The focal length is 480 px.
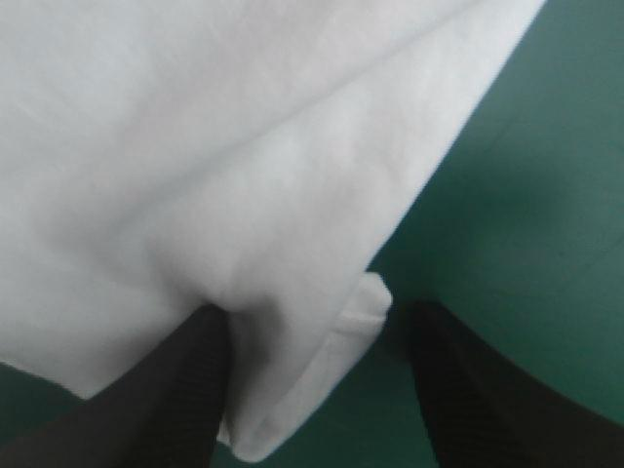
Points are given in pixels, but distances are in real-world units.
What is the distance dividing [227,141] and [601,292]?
0.284ft

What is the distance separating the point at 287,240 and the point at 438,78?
0.143 ft

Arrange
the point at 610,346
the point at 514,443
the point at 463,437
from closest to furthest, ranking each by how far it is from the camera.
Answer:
1. the point at 514,443
2. the point at 463,437
3. the point at 610,346

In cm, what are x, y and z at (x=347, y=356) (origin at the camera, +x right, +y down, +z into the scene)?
(0.9, 3.5, 11.8)

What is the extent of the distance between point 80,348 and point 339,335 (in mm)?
63

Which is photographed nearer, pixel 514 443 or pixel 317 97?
pixel 514 443

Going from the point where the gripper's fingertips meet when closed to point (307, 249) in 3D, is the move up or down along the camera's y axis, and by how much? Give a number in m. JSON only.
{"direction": "up", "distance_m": 0.024}

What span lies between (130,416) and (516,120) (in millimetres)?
84

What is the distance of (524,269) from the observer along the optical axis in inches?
4.15

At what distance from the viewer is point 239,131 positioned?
0.303 feet

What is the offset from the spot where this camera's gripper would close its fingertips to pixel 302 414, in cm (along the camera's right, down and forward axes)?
(-0.4, 2.0, 0.2)

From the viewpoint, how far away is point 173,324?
0.382ft

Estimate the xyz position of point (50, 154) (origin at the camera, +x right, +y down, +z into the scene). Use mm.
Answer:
(-54, -12, 100)

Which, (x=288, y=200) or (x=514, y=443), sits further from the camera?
(x=288, y=200)

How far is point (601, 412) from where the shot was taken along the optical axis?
121 mm

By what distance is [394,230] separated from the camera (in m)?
0.10

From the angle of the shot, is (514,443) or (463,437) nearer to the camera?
(514,443)

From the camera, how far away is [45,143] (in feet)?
0.33

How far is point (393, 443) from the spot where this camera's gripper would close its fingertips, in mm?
37

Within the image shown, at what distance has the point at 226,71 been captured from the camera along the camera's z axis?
0.296ft

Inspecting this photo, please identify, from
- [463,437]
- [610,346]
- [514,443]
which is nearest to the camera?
[514,443]

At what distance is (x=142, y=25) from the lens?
0.09 m

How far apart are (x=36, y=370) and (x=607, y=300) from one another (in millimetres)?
135

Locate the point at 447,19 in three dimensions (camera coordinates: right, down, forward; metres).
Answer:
(0.024, -0.034, 0.086)

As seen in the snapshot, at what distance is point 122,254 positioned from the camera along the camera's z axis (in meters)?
0.11

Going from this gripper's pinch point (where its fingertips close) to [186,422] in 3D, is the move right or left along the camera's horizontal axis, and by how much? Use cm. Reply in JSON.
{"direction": "left", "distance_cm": 2.4}
